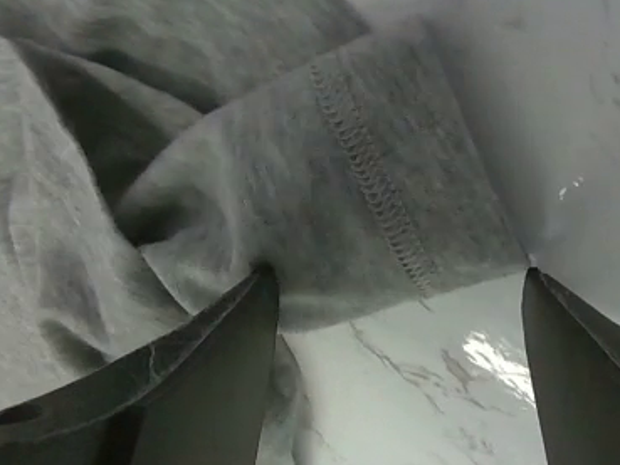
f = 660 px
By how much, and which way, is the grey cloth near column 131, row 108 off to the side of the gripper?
Left: 2.9 in.
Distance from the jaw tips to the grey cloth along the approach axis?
2.2 in.
